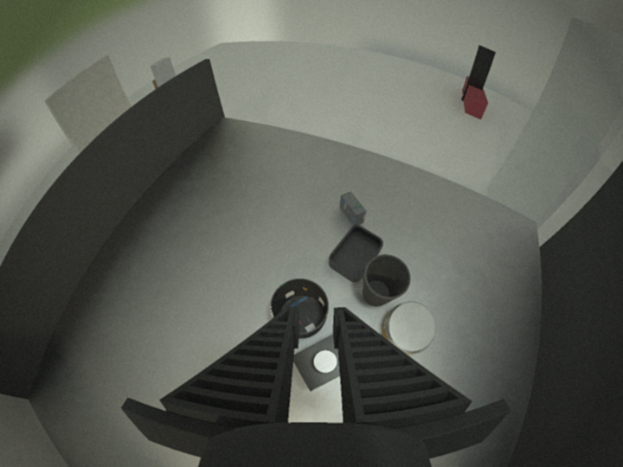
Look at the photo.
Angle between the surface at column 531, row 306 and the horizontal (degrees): 0 degrees
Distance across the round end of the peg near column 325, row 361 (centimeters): 2.6 centimeters
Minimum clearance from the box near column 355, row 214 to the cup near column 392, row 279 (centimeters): 10.6 centimeters
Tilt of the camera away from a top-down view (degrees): 32 degrees
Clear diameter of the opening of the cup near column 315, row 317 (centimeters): 7.6 centimeters
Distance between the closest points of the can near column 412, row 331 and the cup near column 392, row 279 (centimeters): 1.1 centimeters
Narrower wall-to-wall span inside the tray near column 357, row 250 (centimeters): 5.9 centimeters
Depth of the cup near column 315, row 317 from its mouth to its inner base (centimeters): 6.8 centimeters
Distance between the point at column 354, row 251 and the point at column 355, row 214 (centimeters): 6.7 centimeters
